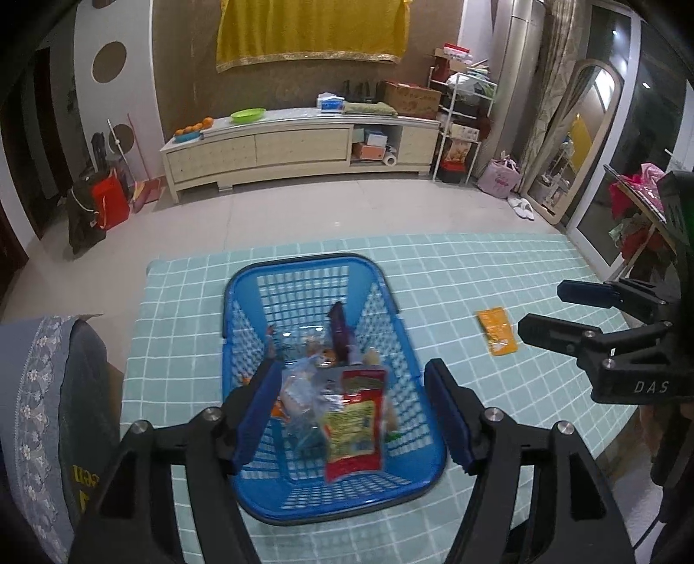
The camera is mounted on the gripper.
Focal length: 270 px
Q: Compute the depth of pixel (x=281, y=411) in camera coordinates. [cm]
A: 26.8 centimetres or so.
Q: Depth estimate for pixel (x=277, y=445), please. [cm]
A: Depth: 27.0 centimetres.
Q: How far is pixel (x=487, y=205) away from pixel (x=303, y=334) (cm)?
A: They're about 165.8 centimetres apart.
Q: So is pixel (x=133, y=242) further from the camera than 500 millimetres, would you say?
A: Yes
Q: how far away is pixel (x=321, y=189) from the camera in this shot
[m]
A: The depth is 1.423 metres.
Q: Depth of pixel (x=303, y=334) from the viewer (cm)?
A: It's about 33.5 centimetres away.
